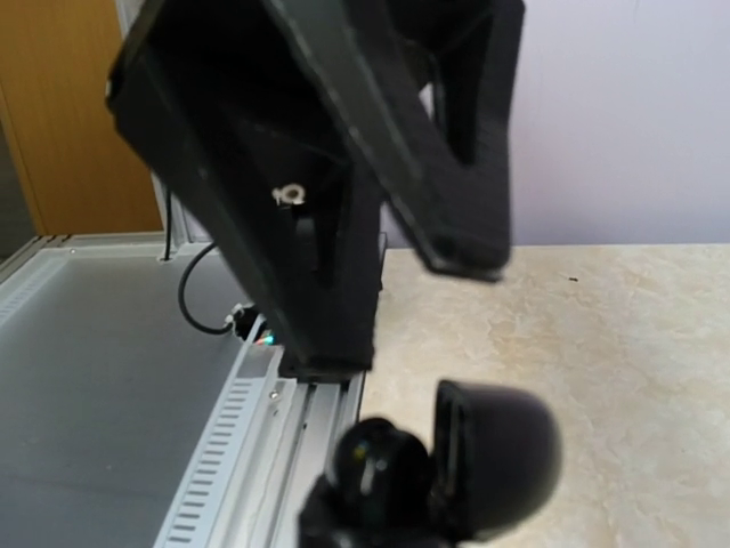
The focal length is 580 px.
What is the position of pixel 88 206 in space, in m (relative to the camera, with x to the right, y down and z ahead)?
(-0.722, -0.182, 1.462)

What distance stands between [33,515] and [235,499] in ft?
0.546

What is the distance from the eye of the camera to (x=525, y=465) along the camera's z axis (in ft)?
0.220

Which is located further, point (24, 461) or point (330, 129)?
point (24, 461)

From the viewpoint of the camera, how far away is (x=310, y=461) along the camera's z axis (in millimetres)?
445

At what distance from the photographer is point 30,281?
76.0cm

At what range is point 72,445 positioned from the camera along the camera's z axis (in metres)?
0.474

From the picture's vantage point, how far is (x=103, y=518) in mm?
402

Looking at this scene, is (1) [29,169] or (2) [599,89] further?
(1) [29,169]

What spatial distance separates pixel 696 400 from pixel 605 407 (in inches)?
3.33

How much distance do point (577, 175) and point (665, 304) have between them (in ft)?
0.709

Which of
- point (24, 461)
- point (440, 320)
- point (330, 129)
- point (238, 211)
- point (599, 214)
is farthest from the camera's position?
point (599, 214)

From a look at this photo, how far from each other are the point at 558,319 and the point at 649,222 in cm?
27.3

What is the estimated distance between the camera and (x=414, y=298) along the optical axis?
2.121ft

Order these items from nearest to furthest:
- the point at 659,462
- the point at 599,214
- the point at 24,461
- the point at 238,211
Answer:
the point at 238,211 < the point at 659,462 < the point at 24,461 < the point at 599,214

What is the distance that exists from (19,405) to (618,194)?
75.1cm

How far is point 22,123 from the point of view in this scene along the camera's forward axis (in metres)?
1.361

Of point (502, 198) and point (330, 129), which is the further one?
point (330, 129)

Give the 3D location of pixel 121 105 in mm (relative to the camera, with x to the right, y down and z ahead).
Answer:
(-52, -37, 120)

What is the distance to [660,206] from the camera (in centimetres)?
73.0

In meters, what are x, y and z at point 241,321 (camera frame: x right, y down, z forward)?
(-0.129, 0.051, 0.629)

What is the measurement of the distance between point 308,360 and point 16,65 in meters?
1.551

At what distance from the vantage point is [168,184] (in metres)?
0.111
